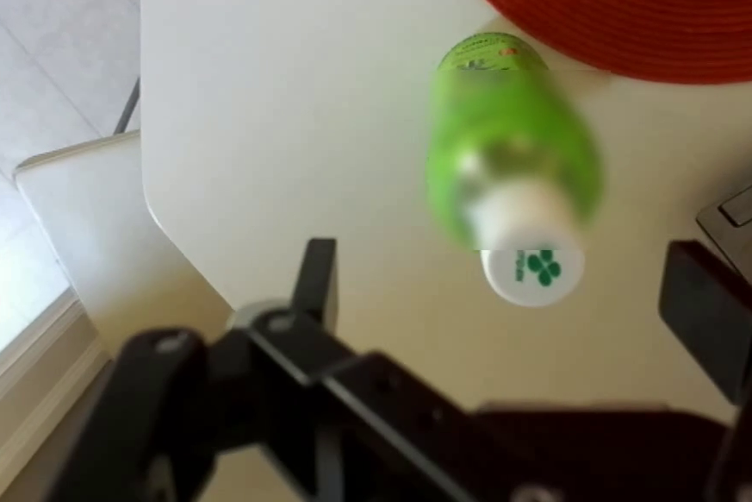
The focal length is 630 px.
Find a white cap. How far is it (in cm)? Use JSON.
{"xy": [523, 224], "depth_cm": 17.7}
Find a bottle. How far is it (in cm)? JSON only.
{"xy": [511, 164], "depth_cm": 19.3}
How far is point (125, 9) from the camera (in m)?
1.128
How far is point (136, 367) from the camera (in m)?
0.102
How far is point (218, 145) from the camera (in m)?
0.413
